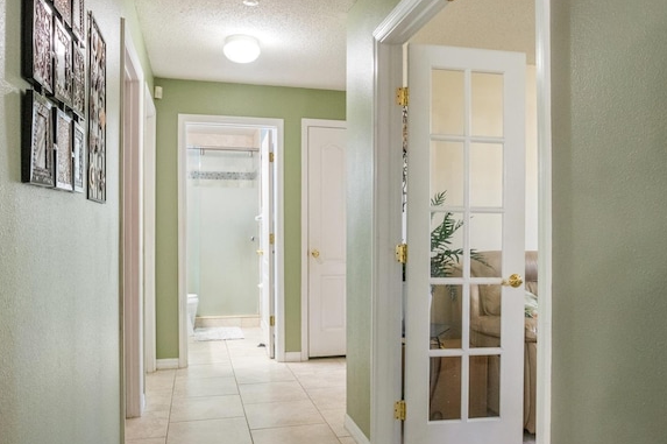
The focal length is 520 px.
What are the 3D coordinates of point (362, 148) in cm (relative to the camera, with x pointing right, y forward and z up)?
(15, 277, 39)

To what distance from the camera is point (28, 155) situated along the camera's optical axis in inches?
43.2

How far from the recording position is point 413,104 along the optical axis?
250cm

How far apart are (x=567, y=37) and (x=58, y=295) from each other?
1405mm

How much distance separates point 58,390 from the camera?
1334mm

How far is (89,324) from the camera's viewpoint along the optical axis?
1693 millimetres

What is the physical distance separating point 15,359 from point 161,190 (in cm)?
347

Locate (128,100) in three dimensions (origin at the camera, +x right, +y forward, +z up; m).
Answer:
(-1.24, 3.17, 0.73)

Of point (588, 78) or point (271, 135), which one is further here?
point (271, 135)

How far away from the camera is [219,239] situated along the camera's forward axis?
20.7 ft

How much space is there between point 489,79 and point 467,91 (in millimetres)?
138

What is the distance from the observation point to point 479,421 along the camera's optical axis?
2.55m

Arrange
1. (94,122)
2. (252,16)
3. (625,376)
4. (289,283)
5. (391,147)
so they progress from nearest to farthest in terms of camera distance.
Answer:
1. (625,376)
2. (94,122)
3. (391,147)
4. (252,16)
5. (289,283)

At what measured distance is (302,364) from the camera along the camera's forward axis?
4514 mm

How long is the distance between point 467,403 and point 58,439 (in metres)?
1.85

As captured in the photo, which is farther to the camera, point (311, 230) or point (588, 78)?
point (311, 230)

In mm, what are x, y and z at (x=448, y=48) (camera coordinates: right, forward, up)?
(561, 2534, 844)

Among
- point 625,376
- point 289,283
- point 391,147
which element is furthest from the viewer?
point 289,283

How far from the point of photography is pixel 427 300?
8.17 ft

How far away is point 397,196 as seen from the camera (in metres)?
2.49

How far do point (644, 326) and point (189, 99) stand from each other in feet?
13.4

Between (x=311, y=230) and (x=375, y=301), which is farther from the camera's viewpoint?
(x=311, y=230)

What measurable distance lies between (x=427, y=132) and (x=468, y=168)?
0.27 m
